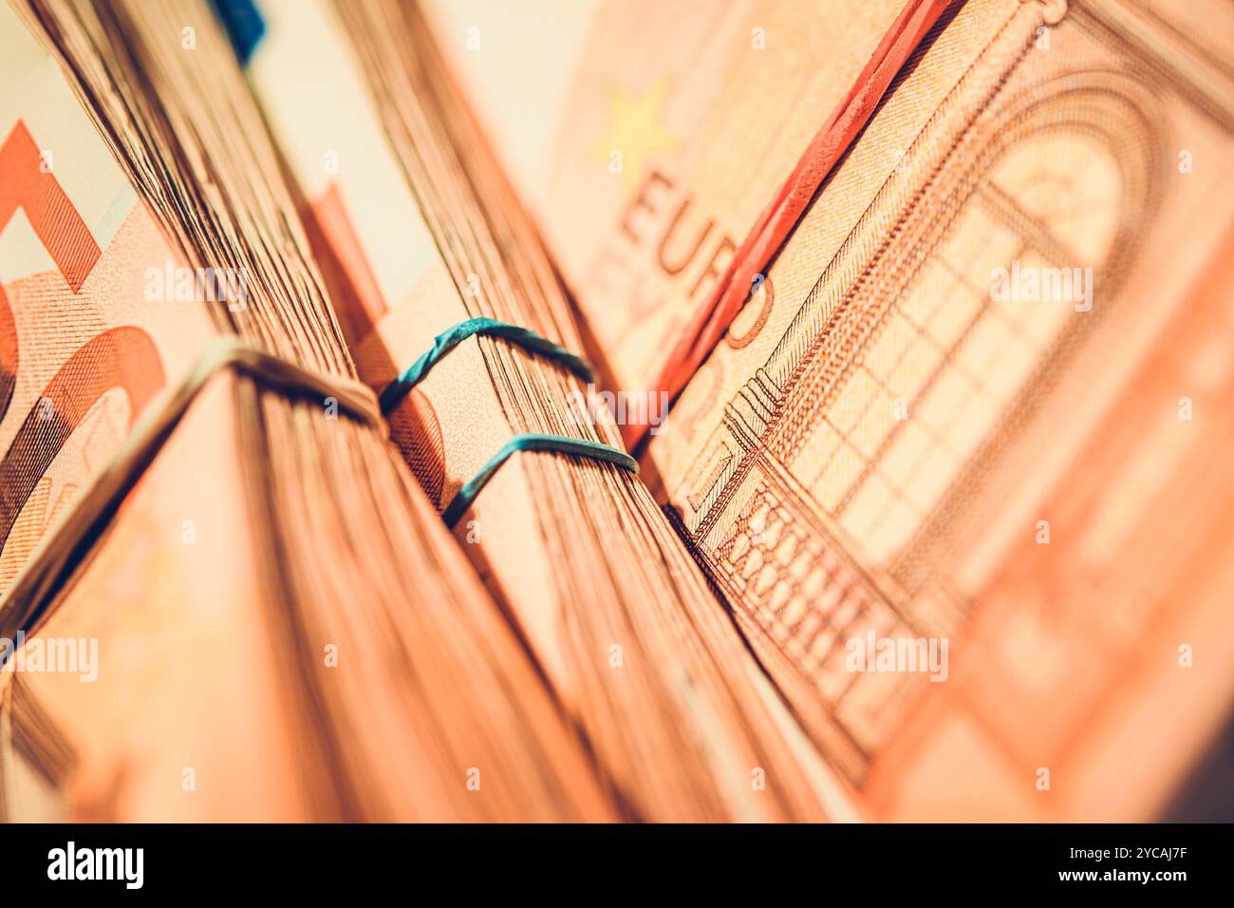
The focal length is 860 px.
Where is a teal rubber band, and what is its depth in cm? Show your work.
Location: (489, 331)
Edge pixels: (383, 390), (583, 358)
Apparent size = √((583 − 383)² + (390 − 358)²) = 203 px
Physical size ≈ 1.7 cm
Depth = focal length × physical size ÷ apparent size = 860 × 1.7 ÷ 203 = 7.2 cm
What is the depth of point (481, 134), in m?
0.10
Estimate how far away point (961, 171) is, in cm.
6.6
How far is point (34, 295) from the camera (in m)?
0.07
